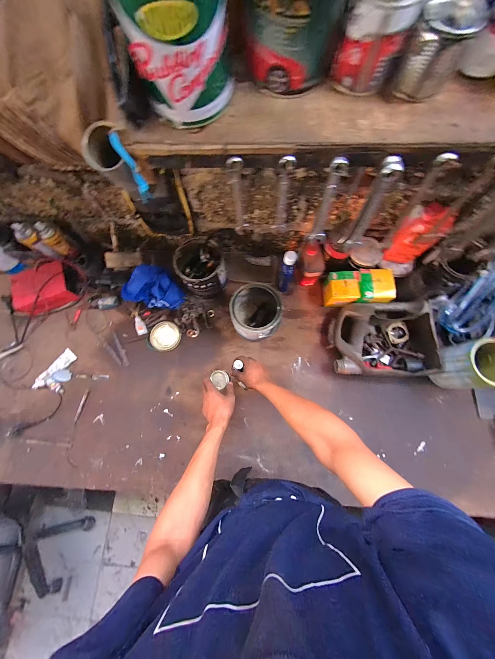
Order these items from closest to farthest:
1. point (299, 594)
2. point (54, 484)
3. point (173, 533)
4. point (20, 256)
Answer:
point (299, 594), point (173, 533), point (54, 484), point (20, 256)

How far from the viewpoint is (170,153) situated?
303 millimetres

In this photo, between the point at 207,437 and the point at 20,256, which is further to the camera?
the point at 20,256

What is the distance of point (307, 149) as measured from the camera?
0.30m

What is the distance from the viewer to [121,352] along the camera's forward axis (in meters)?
0.81

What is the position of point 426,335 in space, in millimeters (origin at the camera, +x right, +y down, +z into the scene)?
(560, 20, 736)

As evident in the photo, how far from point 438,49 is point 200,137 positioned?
0.904 ft

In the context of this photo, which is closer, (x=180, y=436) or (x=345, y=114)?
(x=345, y=114)

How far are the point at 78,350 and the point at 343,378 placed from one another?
0.91m

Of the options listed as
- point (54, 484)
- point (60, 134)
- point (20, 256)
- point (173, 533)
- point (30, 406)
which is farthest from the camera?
point (20, 256)

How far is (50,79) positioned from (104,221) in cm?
45.0

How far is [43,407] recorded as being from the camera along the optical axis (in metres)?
0.77

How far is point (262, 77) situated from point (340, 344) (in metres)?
0.64

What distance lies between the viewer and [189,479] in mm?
442

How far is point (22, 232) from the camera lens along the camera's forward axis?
750 millimetres

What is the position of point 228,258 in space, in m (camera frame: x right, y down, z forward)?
(-0.070, -0.267, 0.893)

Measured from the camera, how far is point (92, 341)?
0.82 meters

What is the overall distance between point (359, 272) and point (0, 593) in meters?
1.68

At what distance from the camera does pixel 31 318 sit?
2.730 ft

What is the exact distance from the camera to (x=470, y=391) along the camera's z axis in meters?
0.74

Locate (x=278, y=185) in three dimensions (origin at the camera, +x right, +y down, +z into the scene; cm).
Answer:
(8.1, -37.4, 61.5)

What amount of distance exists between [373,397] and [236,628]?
28.74 inches

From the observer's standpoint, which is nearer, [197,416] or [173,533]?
[173,533]
